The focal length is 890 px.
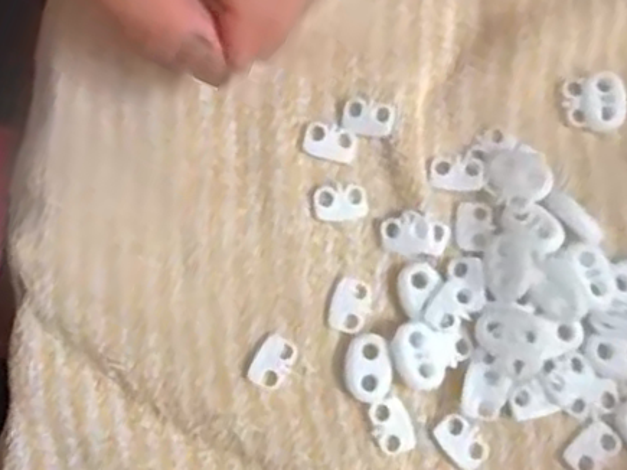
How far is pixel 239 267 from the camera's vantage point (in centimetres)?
30.5

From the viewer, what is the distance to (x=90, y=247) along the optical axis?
30.2 cm

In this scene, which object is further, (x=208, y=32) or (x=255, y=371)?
(x=255, y=371)

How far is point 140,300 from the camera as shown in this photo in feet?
0.980

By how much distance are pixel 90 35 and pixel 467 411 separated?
0.613 feet

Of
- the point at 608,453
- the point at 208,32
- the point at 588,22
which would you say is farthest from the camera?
the point at 588,22

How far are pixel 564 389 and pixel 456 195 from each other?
0.242 ft

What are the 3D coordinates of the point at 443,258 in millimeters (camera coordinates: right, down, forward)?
(44, 8, 303)

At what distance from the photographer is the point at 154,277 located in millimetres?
302

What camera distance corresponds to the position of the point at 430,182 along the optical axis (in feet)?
1.016

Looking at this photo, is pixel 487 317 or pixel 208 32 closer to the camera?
pixel 208 32

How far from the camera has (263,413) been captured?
286mm

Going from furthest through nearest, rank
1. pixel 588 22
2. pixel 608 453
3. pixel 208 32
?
pixel 588 22, pixel 608 453, pixel 208 32

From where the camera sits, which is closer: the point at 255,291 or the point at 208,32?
the point at 208,32

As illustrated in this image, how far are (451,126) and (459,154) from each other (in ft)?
0.037

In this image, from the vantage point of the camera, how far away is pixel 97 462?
28.7 cm

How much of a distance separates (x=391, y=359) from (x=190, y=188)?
9.1cm

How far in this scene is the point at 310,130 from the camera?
31.4cm

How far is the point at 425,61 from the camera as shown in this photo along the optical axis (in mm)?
321

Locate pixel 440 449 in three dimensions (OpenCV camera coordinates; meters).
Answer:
(0.041, 0.070, 0.290)

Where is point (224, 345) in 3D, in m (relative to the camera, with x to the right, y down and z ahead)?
(-0.030, 0.037, 0.297)

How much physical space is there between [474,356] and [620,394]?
0.166 feet

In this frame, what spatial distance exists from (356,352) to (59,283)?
10.3 cm
